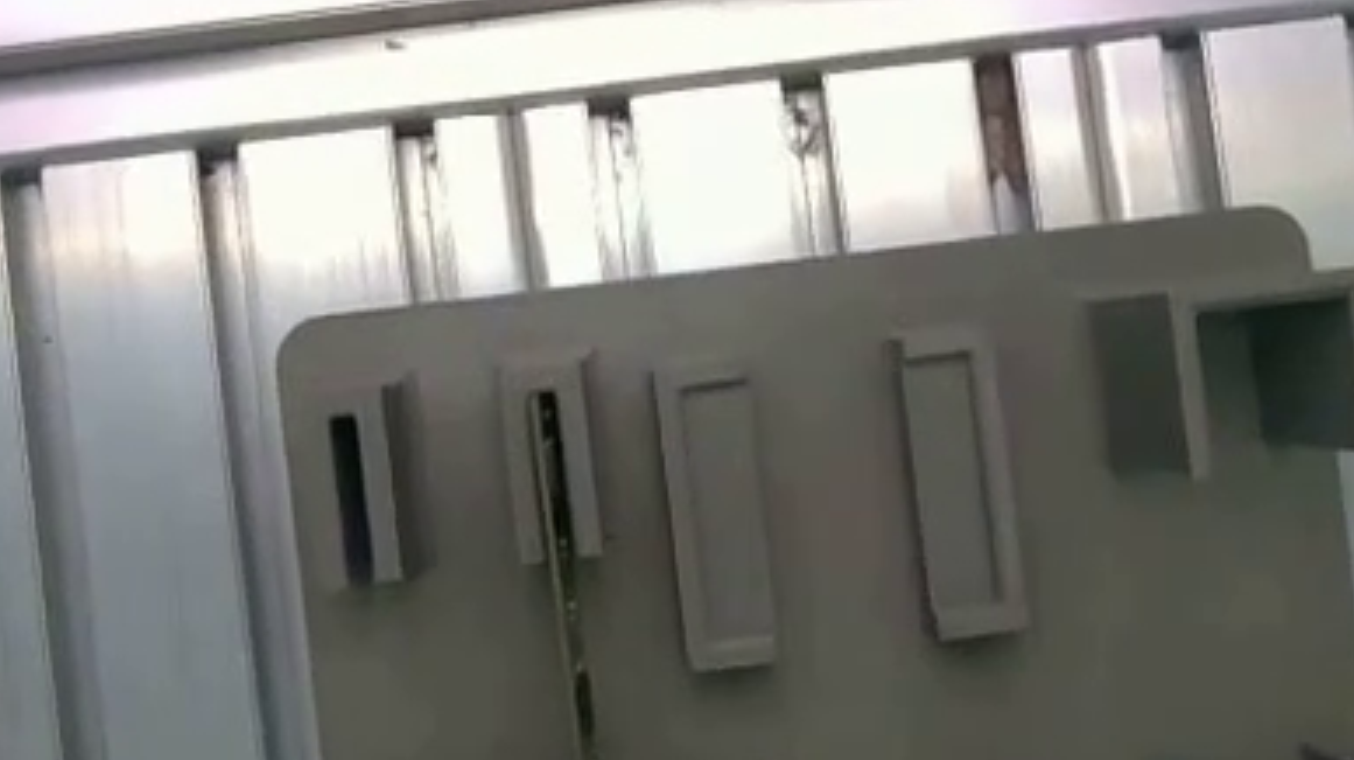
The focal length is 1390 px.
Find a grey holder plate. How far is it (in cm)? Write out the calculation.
Position in the image: (960, 534)
Edge pixels: (318, 723), (1350, 602)
Apparent size = √((1350 − 318)² + (723 − 602)²) = 1039 px
True size ≈ 20.6 cm
Depth = focal length × true size ÷ apparent size = 1390 × 20.6 ÷ 1039 = 27.6 cm
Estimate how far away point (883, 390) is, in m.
0.273
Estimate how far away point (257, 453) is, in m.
0.279
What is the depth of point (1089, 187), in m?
0.285
